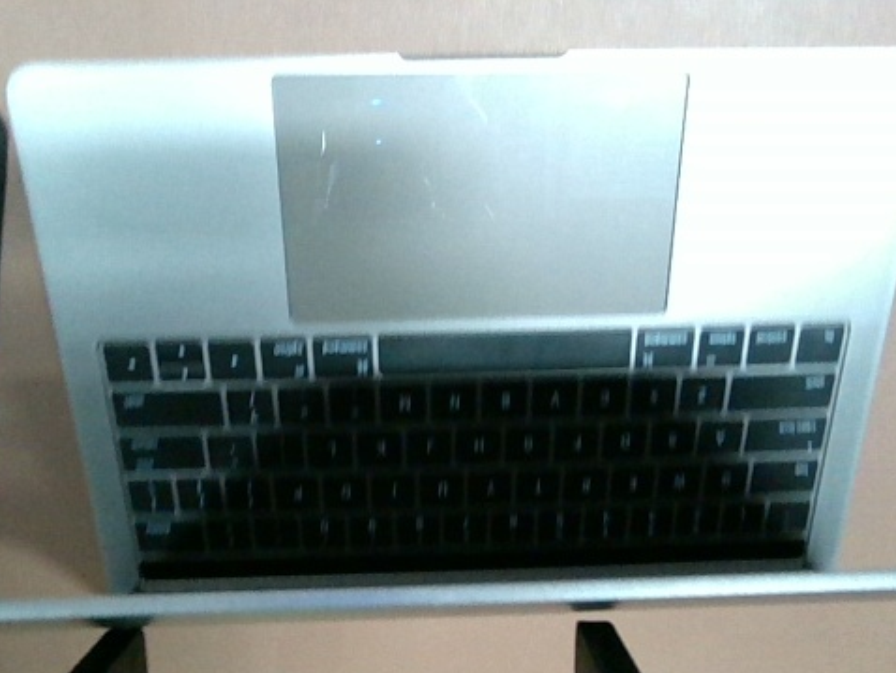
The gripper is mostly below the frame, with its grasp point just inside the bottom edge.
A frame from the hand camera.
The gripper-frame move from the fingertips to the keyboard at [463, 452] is 3.0 cm to the right, 1.9 cm up and 11.7 cm forward.
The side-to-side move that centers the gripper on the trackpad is 3.4 cm to the right.
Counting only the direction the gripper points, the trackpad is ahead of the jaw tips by 9.3 cm.
